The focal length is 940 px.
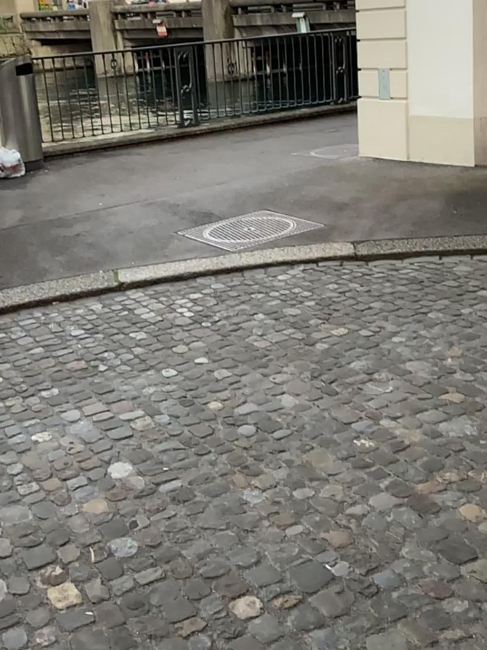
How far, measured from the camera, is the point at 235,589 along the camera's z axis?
265 centimetres

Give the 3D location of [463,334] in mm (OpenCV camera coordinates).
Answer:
(1029, 46, 4391)

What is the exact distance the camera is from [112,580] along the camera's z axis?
277 cm

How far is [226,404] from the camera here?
3918 mm

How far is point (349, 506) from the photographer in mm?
3015

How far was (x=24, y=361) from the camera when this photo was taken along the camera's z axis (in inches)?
187

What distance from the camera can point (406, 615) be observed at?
2462 mm

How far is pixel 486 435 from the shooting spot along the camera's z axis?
11.1 ft

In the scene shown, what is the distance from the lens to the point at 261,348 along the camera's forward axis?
14.8 feet

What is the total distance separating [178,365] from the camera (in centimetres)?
444

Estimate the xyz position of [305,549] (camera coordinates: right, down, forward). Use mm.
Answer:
(182, 651, 2803)
